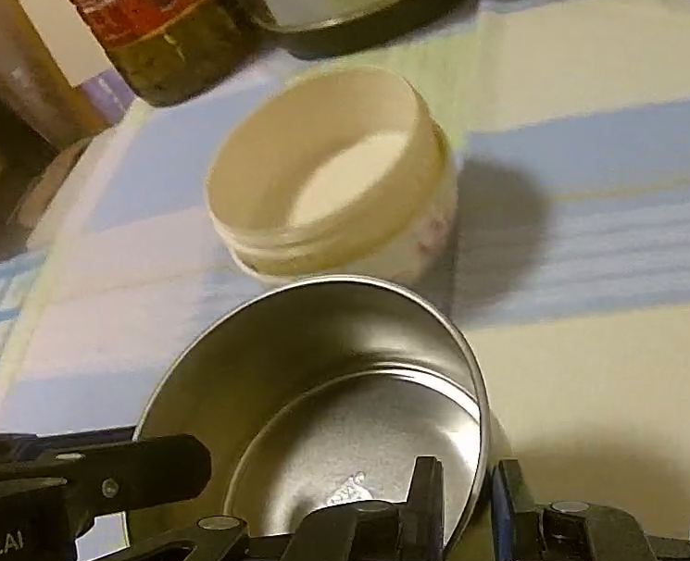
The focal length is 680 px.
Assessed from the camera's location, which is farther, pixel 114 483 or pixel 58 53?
pixel 58 53

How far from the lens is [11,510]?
122 mm

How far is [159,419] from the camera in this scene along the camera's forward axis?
0.619 feet

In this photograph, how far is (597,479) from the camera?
0.817ft

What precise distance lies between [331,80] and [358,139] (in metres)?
0.041

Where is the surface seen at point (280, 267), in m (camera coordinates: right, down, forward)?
(-0.030, -0.006, 0.318)

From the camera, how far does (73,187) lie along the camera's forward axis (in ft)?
4.896

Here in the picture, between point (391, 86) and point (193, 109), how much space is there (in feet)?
1.156

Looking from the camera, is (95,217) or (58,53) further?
(58,53)

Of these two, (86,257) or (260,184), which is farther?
(86,257)

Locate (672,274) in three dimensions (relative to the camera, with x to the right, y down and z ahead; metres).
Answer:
(0.148, -0.004, 0.290)

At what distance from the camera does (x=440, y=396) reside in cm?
19.1

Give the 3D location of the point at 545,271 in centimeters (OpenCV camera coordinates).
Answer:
(9.8, -0.5, 32.7)

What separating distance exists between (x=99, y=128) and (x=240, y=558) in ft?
6.760

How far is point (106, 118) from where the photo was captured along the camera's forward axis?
5.793 ft

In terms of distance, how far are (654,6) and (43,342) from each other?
20.54 inches

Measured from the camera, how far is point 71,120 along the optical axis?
2.145 metres

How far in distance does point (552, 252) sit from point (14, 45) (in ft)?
6.817

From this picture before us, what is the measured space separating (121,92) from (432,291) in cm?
154.4

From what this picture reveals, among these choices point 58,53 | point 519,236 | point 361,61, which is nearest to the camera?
point 519,236

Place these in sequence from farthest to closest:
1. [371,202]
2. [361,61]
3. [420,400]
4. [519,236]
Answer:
[361,61], [519,236], [371,202], [420,400]

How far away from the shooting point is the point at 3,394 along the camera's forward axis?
498mm

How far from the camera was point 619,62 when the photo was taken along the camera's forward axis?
1.324 ft
